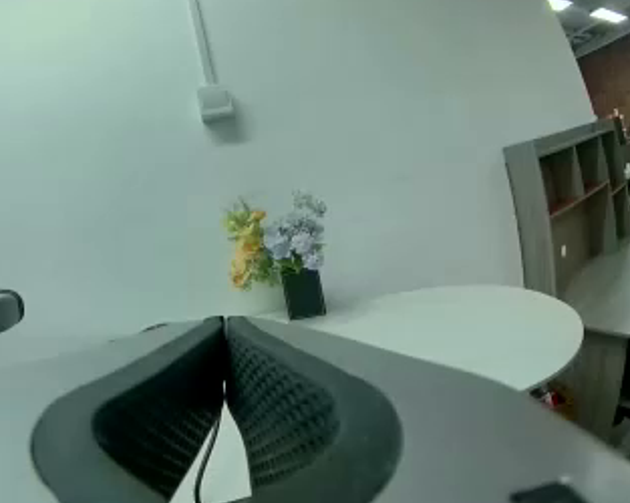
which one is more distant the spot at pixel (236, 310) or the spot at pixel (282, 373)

Looks like the spot at pixel (236, 310).

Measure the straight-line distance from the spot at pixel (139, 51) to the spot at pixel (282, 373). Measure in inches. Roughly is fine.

Around 37 in.

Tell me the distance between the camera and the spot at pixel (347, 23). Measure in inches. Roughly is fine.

About 34 in from the camera.

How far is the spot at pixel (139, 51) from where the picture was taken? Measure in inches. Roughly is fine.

The camera is 25 in from the spot at pixel (139, 51).

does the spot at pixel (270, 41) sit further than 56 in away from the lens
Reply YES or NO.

NO

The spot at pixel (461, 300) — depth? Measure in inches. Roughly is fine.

Approximately 28 in.

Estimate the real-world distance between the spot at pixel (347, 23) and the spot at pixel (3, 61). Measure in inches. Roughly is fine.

Estimated: 47 in.

